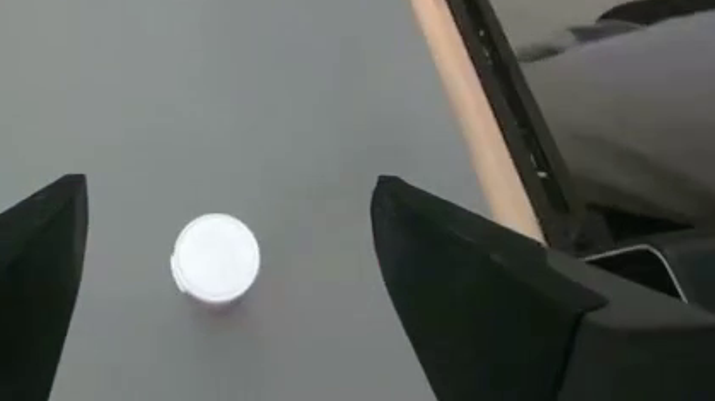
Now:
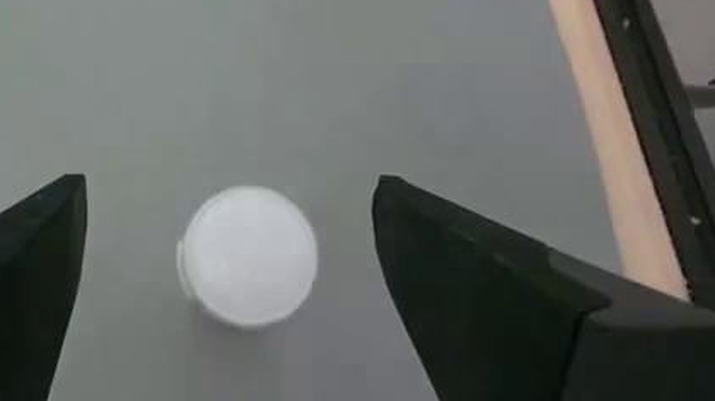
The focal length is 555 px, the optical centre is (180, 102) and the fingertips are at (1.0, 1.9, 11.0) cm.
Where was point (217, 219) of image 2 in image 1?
[193, 237]
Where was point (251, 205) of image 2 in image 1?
[215, 227]
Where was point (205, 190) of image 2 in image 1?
[179, 219]
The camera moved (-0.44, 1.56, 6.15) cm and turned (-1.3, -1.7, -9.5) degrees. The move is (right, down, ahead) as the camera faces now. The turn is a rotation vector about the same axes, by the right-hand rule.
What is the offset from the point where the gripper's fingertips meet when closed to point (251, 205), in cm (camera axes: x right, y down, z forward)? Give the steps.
Match in image 1: (215, 227)
Lens distortion: small
With the camera's turn undone = (215, 227) rotated by (1.3, 1.7, 9.5) degrees = (211, 219)
Parallax in x = 211 − 251 = -40 px
Pixels from centre = 211 − 180 = 31 px
Depth = (focal length × move right − pixels from centre × move ahead) / parallax = (555 × (-0.44) − 31 × 6.15) / (-40) = (-244.2 − 190.65) / (-40) = -434.85 / (-40) = 10.9 cm
Right of the camera = (x − centre x) × depth / focal length = (251 − 180) × 10.9 / 555 = 1.4 cm
Down from the camera = (y − centre y) × depth / focal length = (205 − 102) × 10.9 / 555 = 2.0 cm
Offset = (right, down, depth) − fingertips = (1.4, 2.0, 10.9) − (1.0, 1.9, 11.0) = (0.4, 0.1, -0.1) cm
Between the fingers? yes
